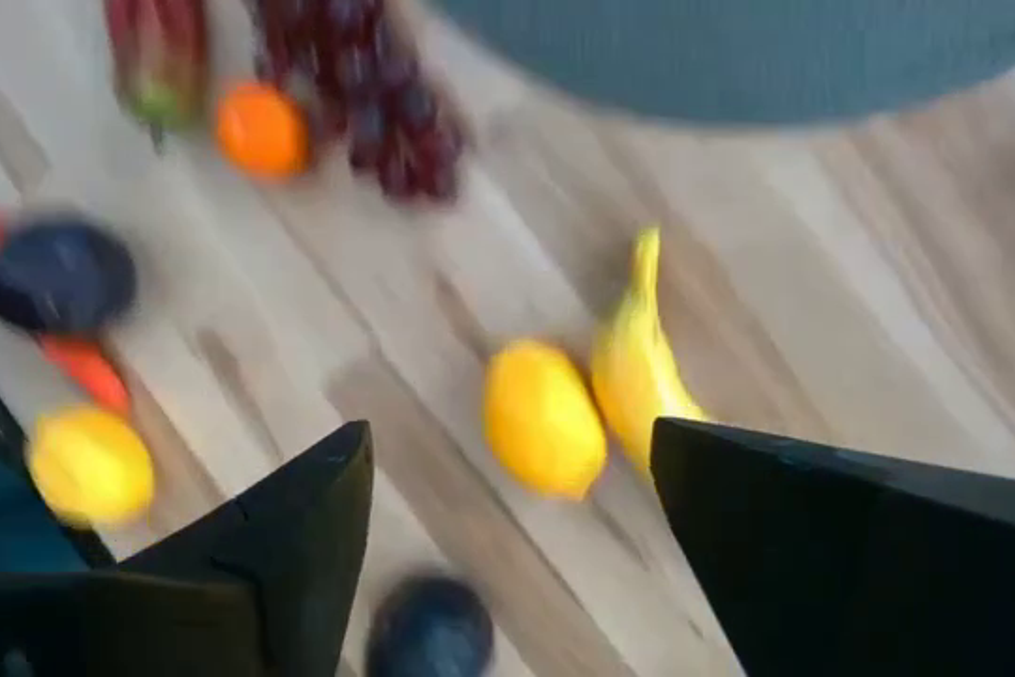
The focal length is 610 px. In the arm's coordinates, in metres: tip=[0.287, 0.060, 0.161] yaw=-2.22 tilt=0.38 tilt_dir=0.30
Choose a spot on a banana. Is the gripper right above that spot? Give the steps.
Banana: pixel (641, 393)
Going straight down, the gripper lands at: (599, 337)
Gap right in the image ~ 0.019 m
Gap up in the image ~ -0.021 m
Image right, in the arm's axes = (cos(yaw), sin(yaw)) = (cos(-2.22), sin(-2.22)) = (-0.605, -0.797)
Image up, in the arm's axes = (-sin(yaw), cos(yaw)) = (0.797, -0.605)
Move = gap right * image right + gap up * image up = 0.019 * (-0.605, -0.797) + (-0.021) * (0.797, -0.605) = (-0.028, -0.002) m
Target = tip + move = (0.287, 0.060) + (-0.028, -0.002) = (0.259, 0.058) m
Distance to move = sqrt((-0.028)**2 + (-0.002)**2) = 0.028 m
Lined up (within 0.02 m)? 0.028 >= 0.02, so no
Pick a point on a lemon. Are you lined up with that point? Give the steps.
Lemon: pixel (546, 433)
Going straight down, the gripper lands at: (599, 337)
Gap right in the image ~ -0.016 m
Gap up in the image ~ -0.036 m
Image right, in the arm's axes = (cos(yaw), sin(yaw)) = (cos(-2.22), sin(-2.22)) = (-0.605, -0.797)
Image up, in the arm's axes = (-sin(yaw), cos(yaw)) = (0.797, -0.605)
Move = gap right * image right + gap up * image up = -0.016 * (-0.605, -0.797) + (-0.036) * (0.797, -0.605) = (-0.019, 0.035) m
Target = tip + move = (0.287, 0.060) + (-0.019, 0.035) = (0.268, 0.095) m
Distance to move = sqrt((-0.019)**2 + 0.035**2) = 0.040 m
Lined up (within 0.02 m)? 0.040 >= 0.02, so no
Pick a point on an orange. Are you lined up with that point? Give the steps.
Orange: pixel (262, 121)
Going straight down, the gripper lands at: (599, 337)
Gap right in the image ~ -0.145 m
Gap up in the image ~ 0.091 m
Image right, in the arm's axes = (cos(yaw), sin(yaw)) = (cos(-2.22), sin(-2.22)) = (-0.605, -0.797)
Image up, in the arm's axes = (-sin(yaw), cos(yaw)) = (0.797, -0.605)
Move = gap right * image right + gap up * image up = -0.145 * (-0.605, -0.797) + 0.091 * (0.797, -0.605) = (0.160, 0.061) m
Target = tip + move = (0.287, 0.060) + (0.160, 0.061) = (0.447, 0.121) m
Distance to move = sqrt(0.160**2 + 0.061**2) = 0.171 m
Lined up (within 0.02 m)? 0.171 >= 0.02, so no
